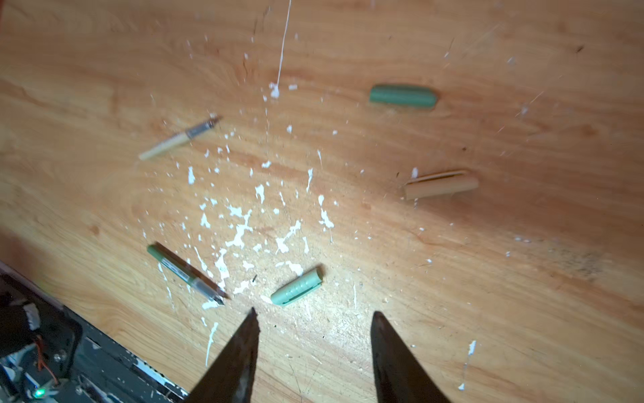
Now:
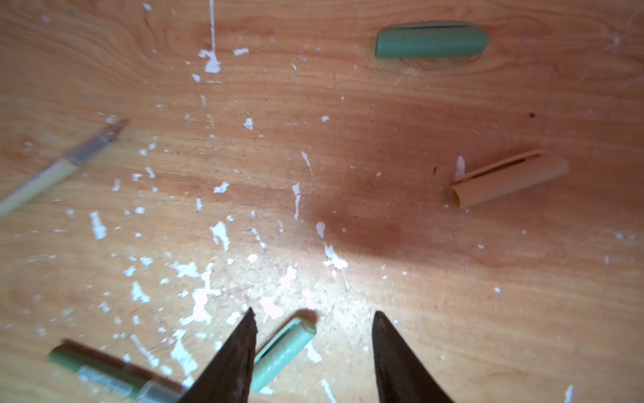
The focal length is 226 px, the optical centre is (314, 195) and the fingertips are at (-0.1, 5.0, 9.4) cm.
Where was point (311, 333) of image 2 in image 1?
[303, 265]
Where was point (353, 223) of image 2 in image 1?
[341, 199]
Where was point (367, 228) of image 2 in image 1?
[349, 204]
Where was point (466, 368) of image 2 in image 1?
[401, 312]
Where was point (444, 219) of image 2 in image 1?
[399, 206]
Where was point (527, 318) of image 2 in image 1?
[448, 284]
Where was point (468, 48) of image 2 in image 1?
[424, 102]
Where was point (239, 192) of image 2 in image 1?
[276, 169]
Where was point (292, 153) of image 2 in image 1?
[311, 150]
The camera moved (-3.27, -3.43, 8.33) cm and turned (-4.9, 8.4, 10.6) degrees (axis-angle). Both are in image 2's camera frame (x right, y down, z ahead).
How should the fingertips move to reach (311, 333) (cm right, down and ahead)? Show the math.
Match in image 1: (303, 265)
Lens distortion: small
With the camera's turn undone = (303, 265) rotated by (4.9, -8.4, -10.6) degrees = (281, 249)
Shift in y = 249 - 333 = -84 px
Pixels from centre = 249 - 195 = 54 px
Depth = (focal length * move down - pixels from centre * move ahead) / shift = (226 * (-3.43) - 54 * 8.33) / (-84) = (-775.18 - 449.82) / (-84) = -1225 / (-84) = 14.6 cm
Right of the camera ~ -0.2 cm
Down from the camera ~ 8.4 cm
From the fingertips = (right, down, depth) - fingertips = (-0.2, 8.4, 14.6) - (-0.1, 5.0, 9.4) = (-0.1, 3.4, 5.2) cm
Between the fingers? no
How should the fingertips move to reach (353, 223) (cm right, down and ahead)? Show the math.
Match in image 1: (341, 199)
Lens distortion: small
With the camera's turn undone = (341, 199) rotated by (4.9, -8.4, -10.6) degrees = (306, 178)
Shift in x = 306 - 353 = -47 px
Pixels from centre = 306 - 314 = -8 px
Depth = (focal length * move right - pixels from centre * move ahead) / shift = (226 * (-3.27) - (-8) * 8.33) / (-47) = (-739.02 - (-66.64)) / (-47) = -672.38 / (-47) = 14.3 cm
Right of the camera = (x - centre x) * depth / focal length = (353 - 314) * 14.3 / 226 = 2.5 cm
Down from the camera = (y - centre y) * depth / focal length = (223 - 195) * 14.3 / 226 = 1.8 cm
From the fingertips = (right, down, depth) - fingertips = (2.5, 1.8, 14.3) - (-0.1, 5.0, 9.4) = (2.6, -3.2, 4.9) cm
Between the fingers? no
